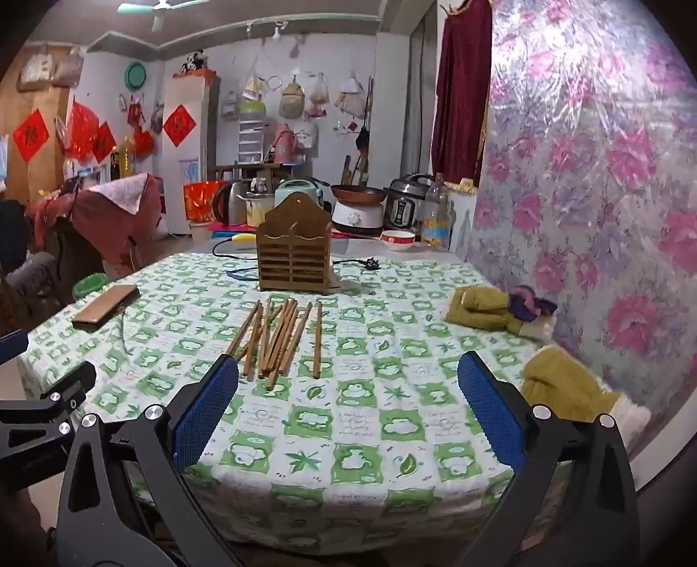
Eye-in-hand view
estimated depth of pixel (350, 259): 0.7 m
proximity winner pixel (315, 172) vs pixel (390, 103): pixel (390, 103)
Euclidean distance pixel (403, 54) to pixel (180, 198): 2.6 m
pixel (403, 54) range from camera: 1.8 m
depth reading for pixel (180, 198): 2.3 m
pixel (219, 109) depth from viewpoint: 2.1 m
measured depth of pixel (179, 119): 1.9 m
